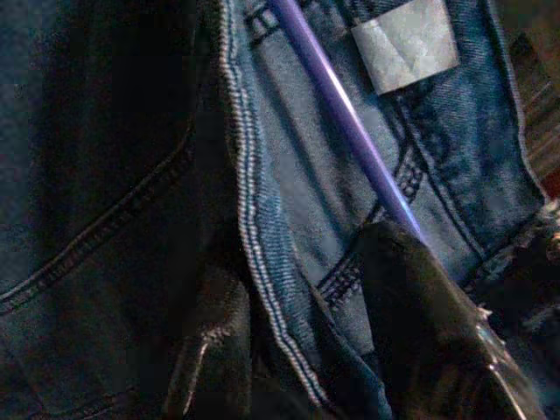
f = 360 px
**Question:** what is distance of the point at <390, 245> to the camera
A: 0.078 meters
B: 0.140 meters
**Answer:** A: 0.078 meters

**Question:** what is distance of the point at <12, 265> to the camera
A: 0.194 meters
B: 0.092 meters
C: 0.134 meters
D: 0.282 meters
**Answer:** C: 0.134 meters

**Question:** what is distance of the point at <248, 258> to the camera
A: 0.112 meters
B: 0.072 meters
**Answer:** B: 0.072 meters

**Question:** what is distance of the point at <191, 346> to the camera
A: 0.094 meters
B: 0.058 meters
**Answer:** B: 0.058 meters

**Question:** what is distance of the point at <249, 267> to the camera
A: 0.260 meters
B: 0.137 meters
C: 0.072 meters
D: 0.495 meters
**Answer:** C: 0.072 meters

